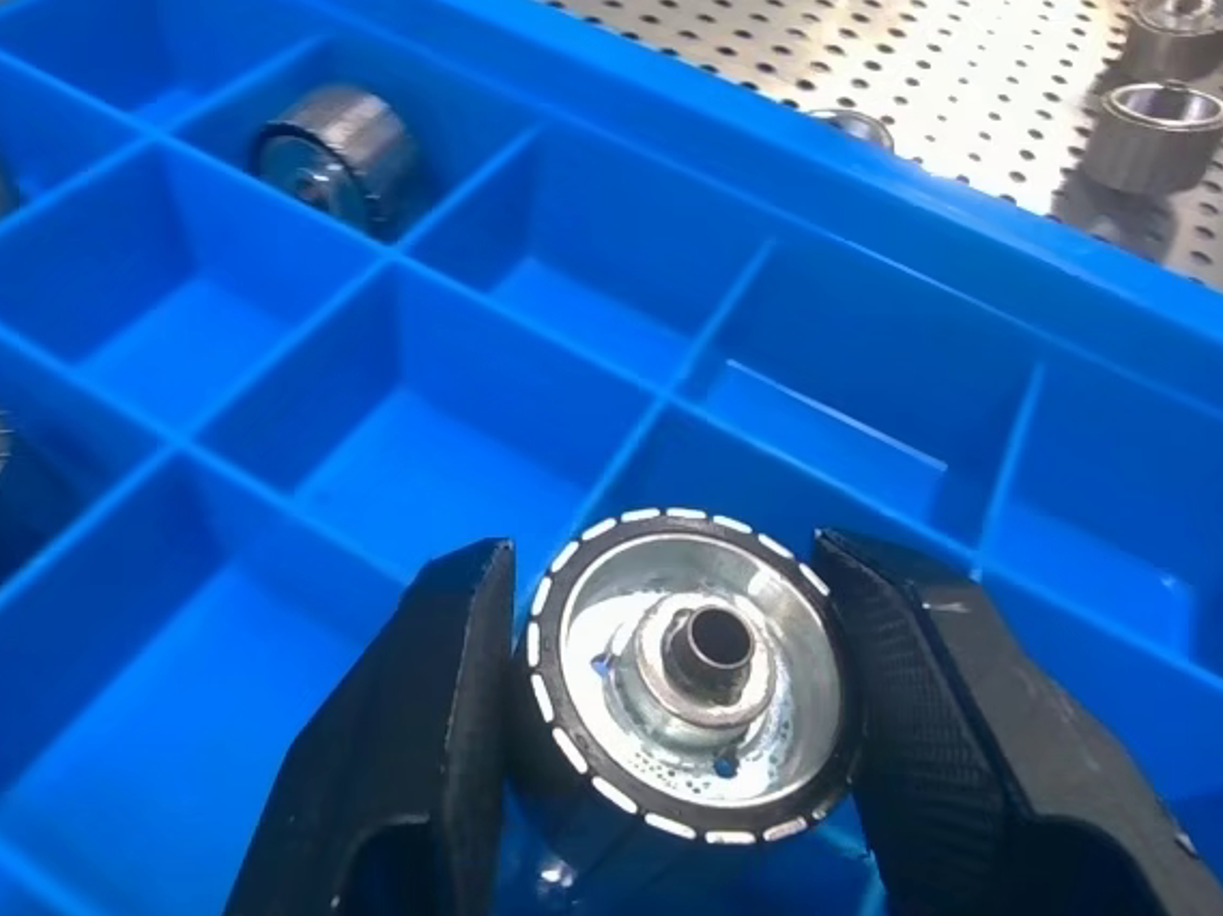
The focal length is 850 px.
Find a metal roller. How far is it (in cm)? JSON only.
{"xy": [1159, 132], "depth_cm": 25.8}
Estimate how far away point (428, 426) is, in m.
0.174
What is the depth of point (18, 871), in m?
0.091
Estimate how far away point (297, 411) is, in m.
0.154
